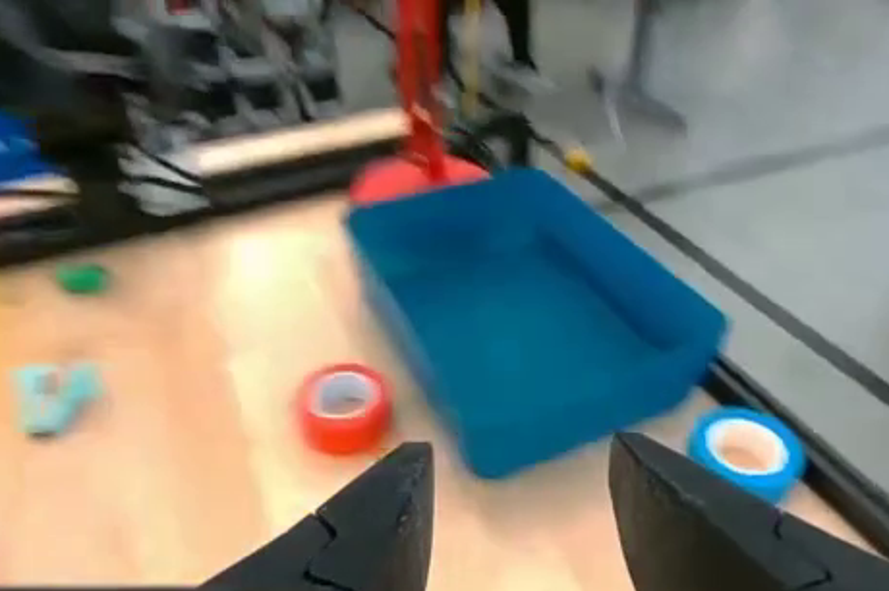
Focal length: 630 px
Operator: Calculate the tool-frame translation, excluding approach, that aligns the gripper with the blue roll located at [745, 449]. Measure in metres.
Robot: right: 0.16m; down: 0.13m
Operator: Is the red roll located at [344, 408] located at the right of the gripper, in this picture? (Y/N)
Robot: N
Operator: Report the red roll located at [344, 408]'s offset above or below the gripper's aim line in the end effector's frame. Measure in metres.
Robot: down: 0.13m
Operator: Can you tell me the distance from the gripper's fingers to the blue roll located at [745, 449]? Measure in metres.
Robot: 0.32m
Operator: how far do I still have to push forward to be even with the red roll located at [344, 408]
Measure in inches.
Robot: 11in
